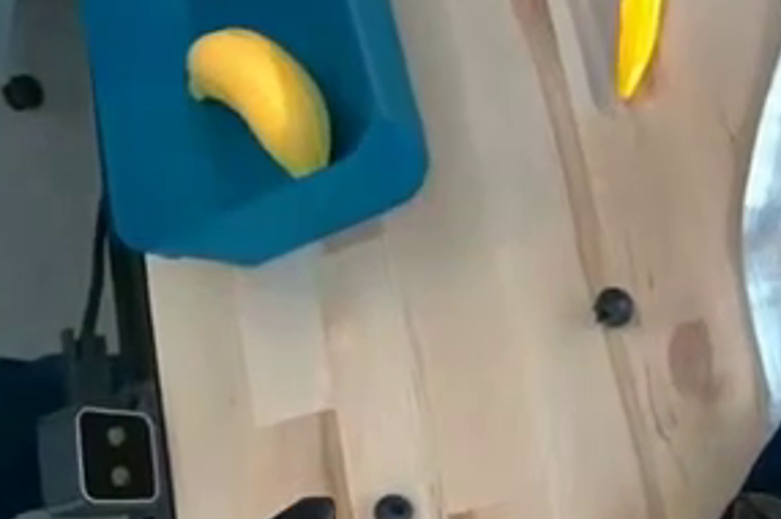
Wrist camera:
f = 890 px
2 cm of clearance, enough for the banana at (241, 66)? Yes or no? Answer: no
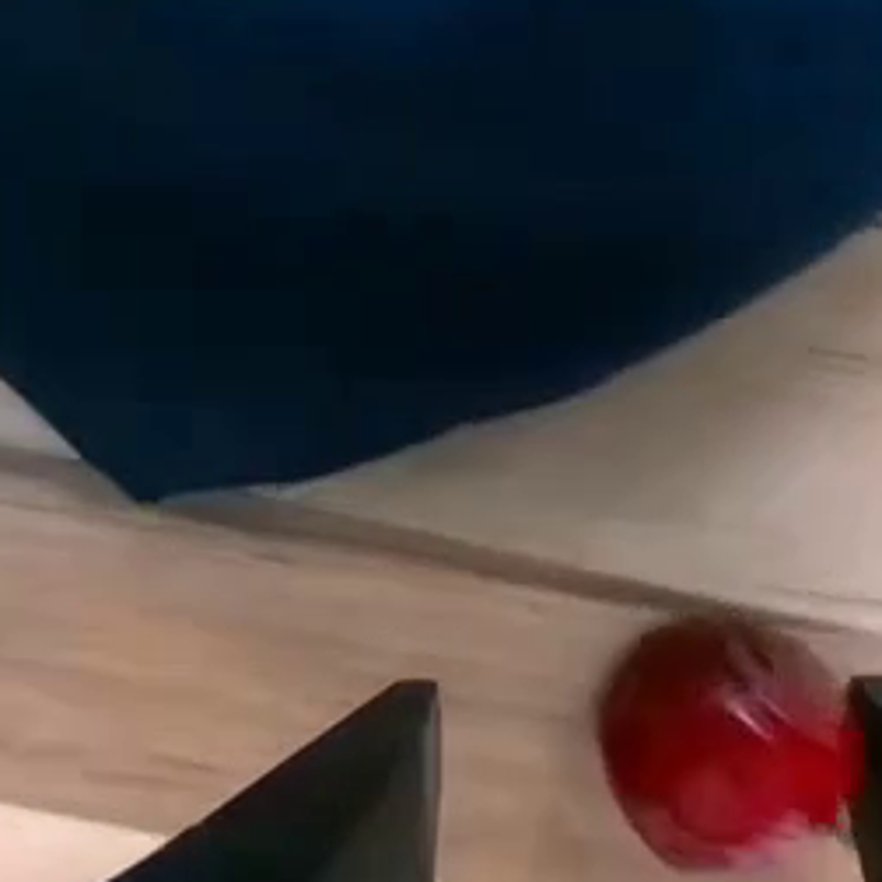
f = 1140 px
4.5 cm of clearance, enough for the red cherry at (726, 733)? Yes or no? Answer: yes
